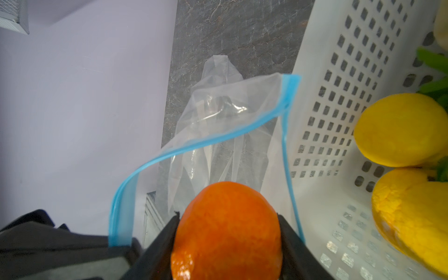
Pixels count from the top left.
What is the fingertip distance to the orange seen at 227,228?
Options: 8.2 centimeters | 3.0 centimeters | 4.9 centimeters | 1.8 centimeters
Answer: 3.0 centimeters
